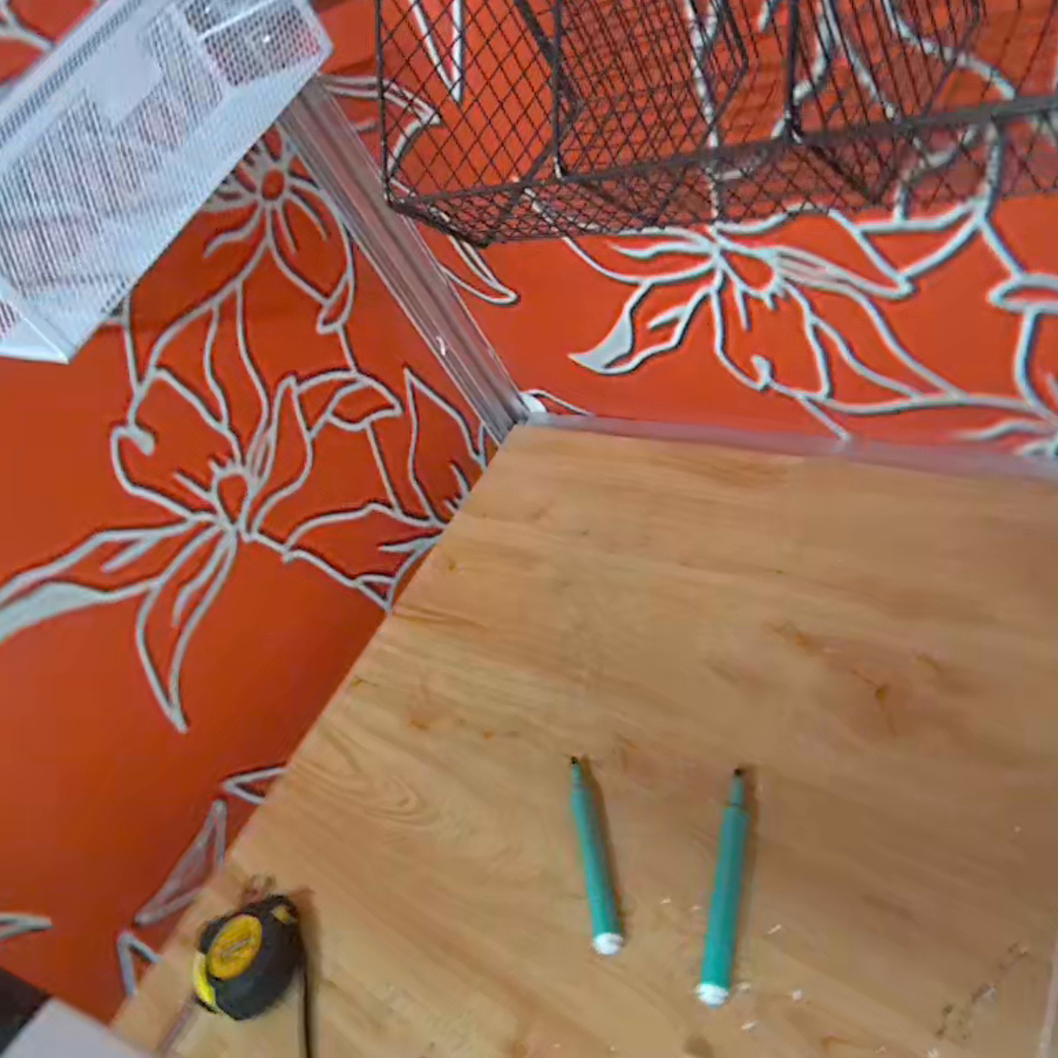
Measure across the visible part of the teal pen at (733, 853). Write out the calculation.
Real span ≈ 12.4 cm
Edges: (712, 1005), (746, 770)
Apparent span = √((746 − 712)² + (1005 − 770)²) = 237 px
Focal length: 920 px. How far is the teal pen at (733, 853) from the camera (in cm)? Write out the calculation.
Depth = focal length × real span / apparent span = 920 × 12.4 / 237 = 48.1 cm
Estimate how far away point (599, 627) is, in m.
0.672
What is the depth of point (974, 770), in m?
0.477
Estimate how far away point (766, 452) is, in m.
0.708
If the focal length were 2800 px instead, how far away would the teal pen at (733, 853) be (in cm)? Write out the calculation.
Depth = focal length × real span / apparent span = 2800 × 12.4 / 237 = 146.5 cm
